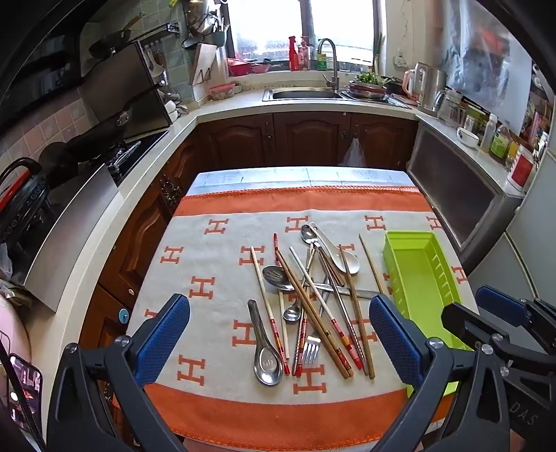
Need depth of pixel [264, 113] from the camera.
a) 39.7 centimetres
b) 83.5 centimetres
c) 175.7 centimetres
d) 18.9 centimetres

b

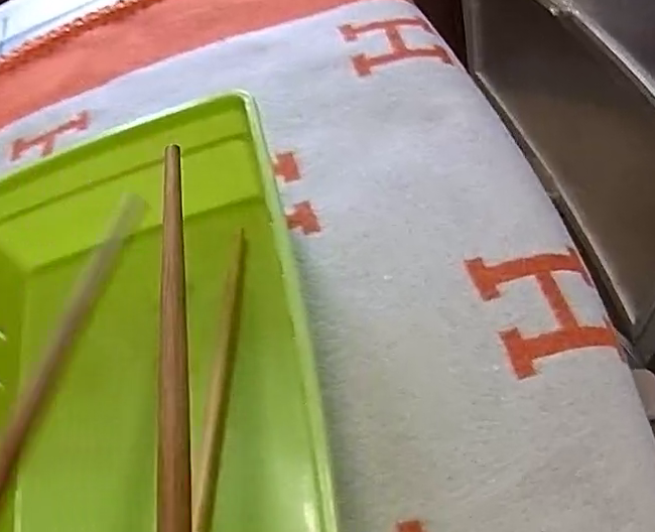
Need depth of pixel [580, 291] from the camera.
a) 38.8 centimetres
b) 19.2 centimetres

b

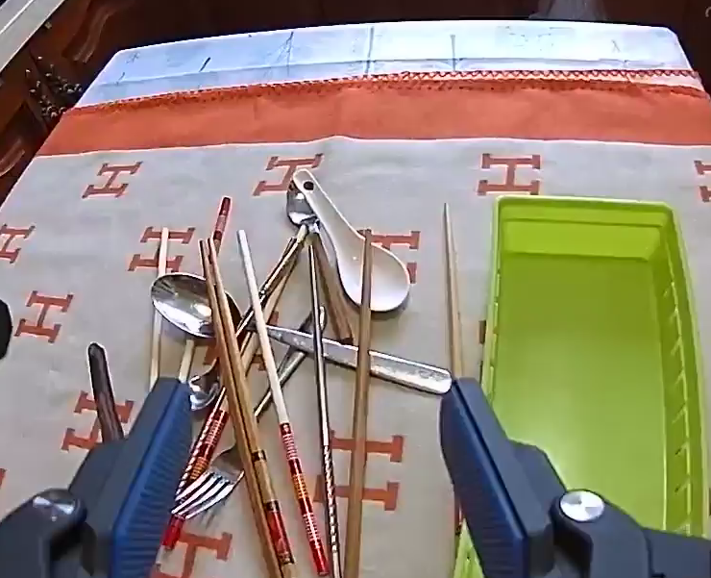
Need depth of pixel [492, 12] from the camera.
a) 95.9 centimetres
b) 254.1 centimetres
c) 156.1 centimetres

a

